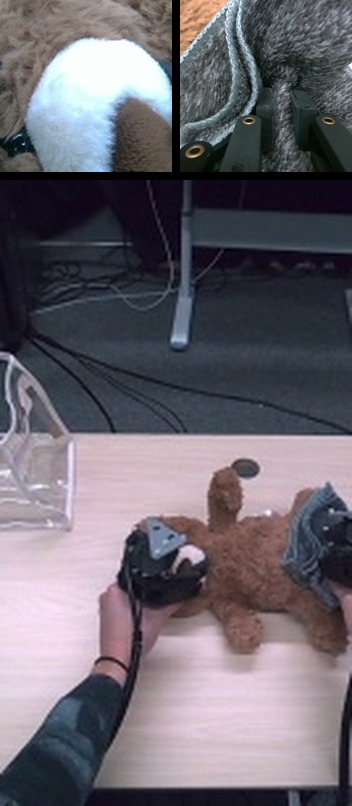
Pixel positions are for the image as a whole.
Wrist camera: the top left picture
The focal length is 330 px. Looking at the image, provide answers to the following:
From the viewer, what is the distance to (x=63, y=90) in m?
0.086

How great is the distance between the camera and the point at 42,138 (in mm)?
87

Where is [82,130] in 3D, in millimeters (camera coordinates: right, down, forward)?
(-1, 11, 83)

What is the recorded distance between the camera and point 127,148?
0.267ft

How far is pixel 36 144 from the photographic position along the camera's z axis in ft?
0.289

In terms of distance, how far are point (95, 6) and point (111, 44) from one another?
0.079 ft

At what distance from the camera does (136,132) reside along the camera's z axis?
0.083 metres

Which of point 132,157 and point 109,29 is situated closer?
point 132,157

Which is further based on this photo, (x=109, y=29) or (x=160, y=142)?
(x=109, y=29)

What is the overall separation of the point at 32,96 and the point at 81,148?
22 mm

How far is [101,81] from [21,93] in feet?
0.080

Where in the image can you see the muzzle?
(102, 115)

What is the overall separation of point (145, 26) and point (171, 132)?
0.151 ft

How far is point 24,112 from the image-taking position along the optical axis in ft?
0.304

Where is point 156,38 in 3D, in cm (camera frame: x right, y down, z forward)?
(2.4, -1.7, 11.6)

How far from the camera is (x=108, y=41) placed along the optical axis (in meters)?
0.100

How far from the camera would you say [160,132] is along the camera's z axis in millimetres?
84
